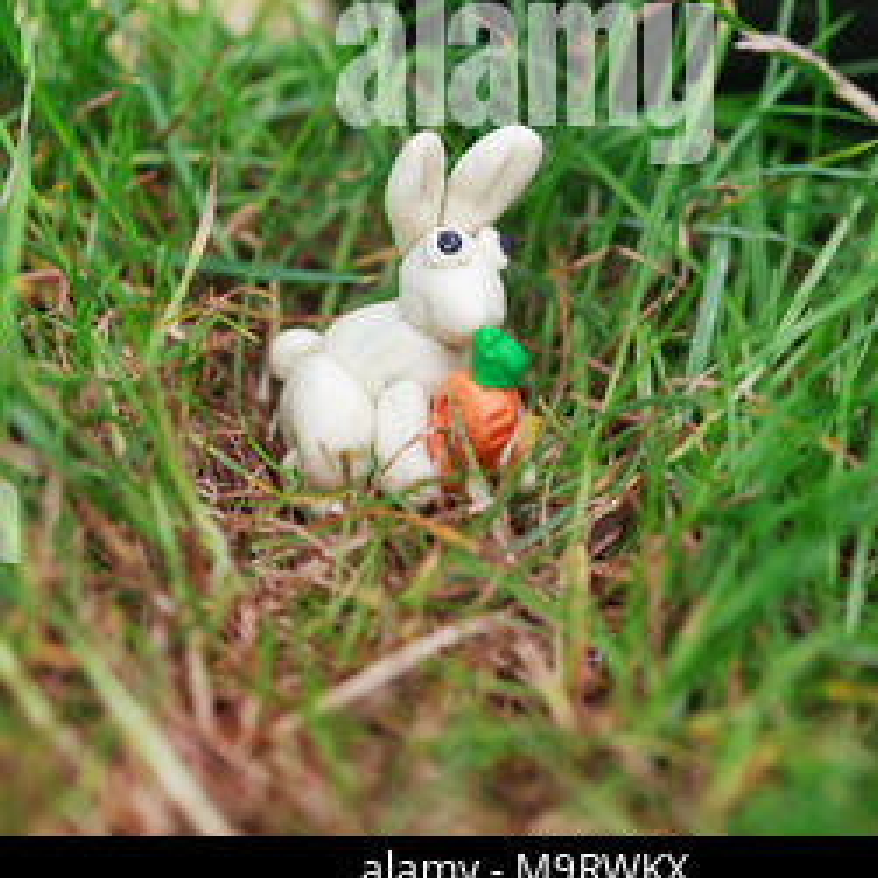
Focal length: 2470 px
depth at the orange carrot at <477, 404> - 30 cm
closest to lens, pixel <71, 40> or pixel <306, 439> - pixel <306, 439>
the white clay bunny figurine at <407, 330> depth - 30 cm
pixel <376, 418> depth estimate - 30 cm
